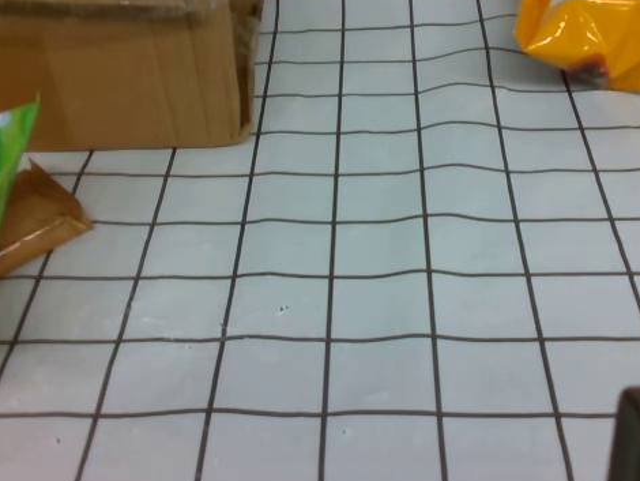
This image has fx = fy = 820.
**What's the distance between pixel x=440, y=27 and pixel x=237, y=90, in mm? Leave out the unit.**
189

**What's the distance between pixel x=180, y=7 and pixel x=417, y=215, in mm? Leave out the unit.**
159

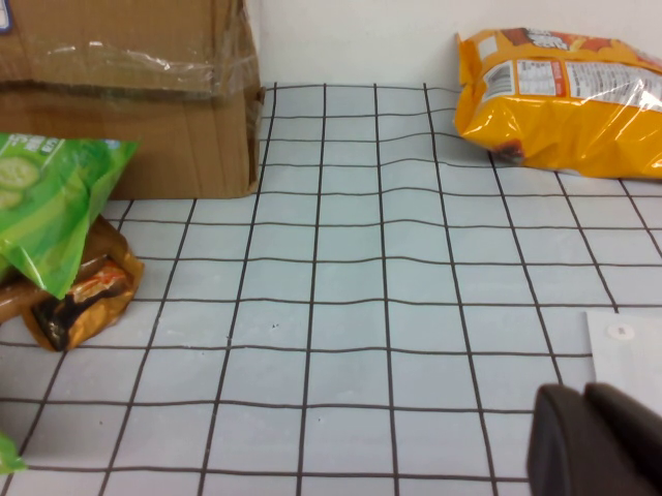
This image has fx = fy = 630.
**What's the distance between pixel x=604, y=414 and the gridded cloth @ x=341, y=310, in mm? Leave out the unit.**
301

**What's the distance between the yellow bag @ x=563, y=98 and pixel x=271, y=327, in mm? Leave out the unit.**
276

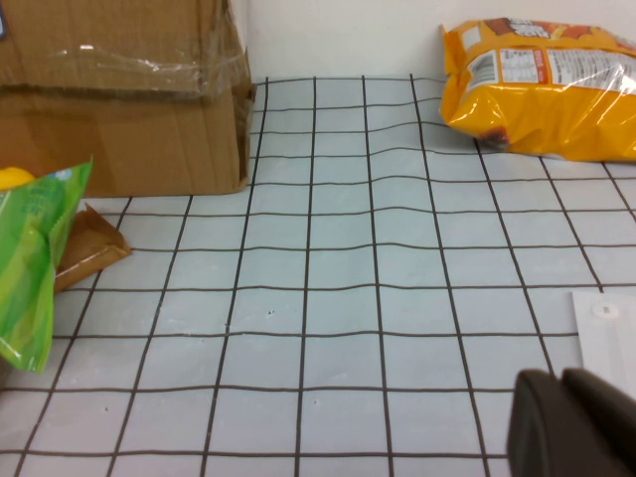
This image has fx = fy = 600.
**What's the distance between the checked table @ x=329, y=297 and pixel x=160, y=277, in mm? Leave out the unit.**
117

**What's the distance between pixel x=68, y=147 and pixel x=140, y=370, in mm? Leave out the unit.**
186

